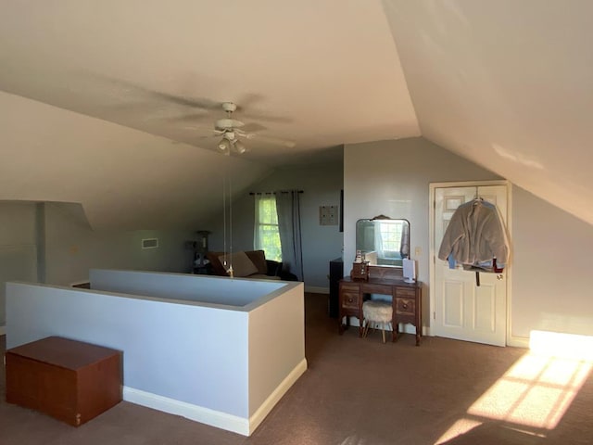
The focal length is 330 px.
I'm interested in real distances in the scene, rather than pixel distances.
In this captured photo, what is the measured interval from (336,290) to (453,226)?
1.89m

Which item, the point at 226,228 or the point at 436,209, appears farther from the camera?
the point at 226,228

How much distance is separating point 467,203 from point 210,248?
547cm

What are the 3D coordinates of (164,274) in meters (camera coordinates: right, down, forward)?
(-1.46, 0.58, 3.66)

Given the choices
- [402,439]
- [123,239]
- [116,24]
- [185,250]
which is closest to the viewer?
[116,24]

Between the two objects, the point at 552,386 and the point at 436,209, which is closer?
the point at 552,386

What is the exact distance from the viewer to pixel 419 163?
163 inches

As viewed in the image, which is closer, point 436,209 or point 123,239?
point 436,209

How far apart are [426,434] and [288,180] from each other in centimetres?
509

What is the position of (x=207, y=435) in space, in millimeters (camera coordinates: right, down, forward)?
(-628, 1494, 2332)

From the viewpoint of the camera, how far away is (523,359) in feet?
11.4

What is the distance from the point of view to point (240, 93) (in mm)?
2574

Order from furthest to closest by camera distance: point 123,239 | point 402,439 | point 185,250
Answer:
1. point 185,250
2. point 123,239
3. point 402,439

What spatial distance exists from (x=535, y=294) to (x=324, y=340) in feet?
7.98

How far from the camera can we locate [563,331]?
359 cm

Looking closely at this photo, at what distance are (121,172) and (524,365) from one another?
5.03 meters

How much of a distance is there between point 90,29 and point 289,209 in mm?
5060

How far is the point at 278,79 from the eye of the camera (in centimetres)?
231

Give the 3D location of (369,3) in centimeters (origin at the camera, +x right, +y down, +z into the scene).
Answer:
(32, -96, 146)

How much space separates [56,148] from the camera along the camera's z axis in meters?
3.30

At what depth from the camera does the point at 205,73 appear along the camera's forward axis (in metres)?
2.21

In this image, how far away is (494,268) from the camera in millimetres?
3752

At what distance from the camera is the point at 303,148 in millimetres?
4781
